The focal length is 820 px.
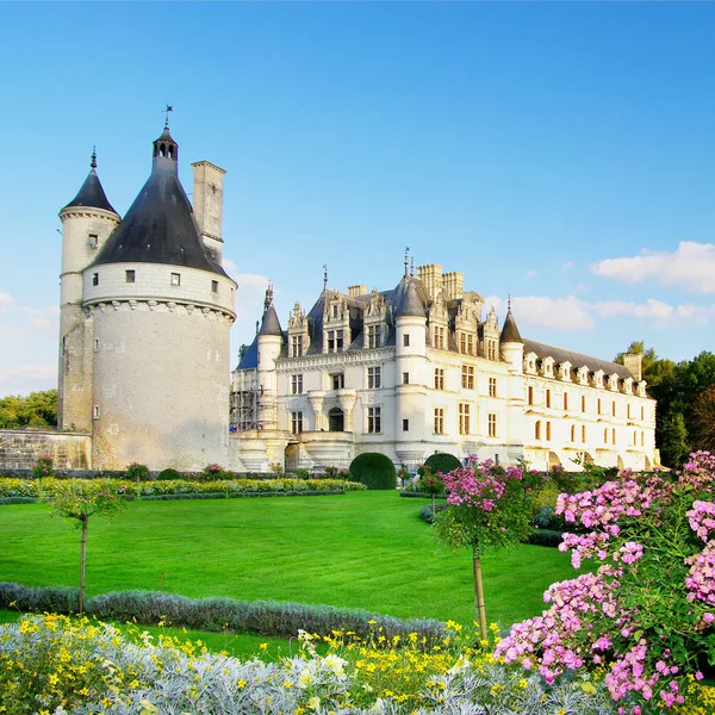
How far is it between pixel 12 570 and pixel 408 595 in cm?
596

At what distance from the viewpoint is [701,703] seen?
5871 millimetres

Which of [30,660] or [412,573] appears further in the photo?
[412,573]

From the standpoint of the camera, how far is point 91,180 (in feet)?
115

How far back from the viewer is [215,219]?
3738 cm

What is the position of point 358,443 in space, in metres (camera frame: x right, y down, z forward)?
(0.03, 4.52, 42.94)

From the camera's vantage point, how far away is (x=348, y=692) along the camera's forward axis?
200 inches

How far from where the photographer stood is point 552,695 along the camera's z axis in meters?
5.21

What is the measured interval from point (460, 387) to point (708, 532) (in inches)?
1580

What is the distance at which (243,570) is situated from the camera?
12.3 meters

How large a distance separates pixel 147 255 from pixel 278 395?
640 inches

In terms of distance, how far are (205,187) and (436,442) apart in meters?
17.0

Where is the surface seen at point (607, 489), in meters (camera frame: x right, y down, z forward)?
(1.48, 0.78, 4.87)

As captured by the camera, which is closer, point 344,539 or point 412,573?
point 412,573

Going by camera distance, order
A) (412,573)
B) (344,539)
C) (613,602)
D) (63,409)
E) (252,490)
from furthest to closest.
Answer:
1. (63,409)
2. (252,490)
3. (344,539)
4. (412,573)
5. (613,602)

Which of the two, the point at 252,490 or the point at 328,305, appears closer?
the point at 252,490

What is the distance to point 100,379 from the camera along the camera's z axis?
1254 inches

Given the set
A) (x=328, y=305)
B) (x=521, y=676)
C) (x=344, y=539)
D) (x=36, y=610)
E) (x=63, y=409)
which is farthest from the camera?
(x=328, y=305)

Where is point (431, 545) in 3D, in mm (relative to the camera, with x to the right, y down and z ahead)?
(1358, 3423, 14969)

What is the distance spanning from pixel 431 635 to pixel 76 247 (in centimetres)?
2989

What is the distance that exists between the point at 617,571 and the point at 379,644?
347 centimetres

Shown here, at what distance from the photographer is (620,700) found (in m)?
5.03

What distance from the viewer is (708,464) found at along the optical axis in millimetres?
5148
